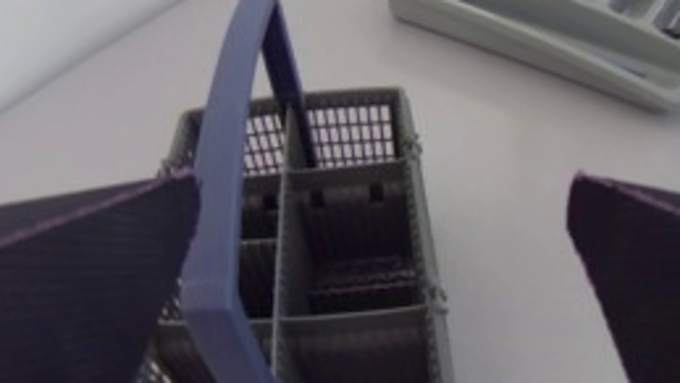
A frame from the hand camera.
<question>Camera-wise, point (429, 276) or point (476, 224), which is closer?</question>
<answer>Point (429, 276), I think.</answer>
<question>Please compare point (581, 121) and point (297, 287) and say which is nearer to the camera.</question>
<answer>Point (297, 287) is the nearer one.</answer>
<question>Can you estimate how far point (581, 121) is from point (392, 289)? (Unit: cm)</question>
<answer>26.4 centimeters</answer>
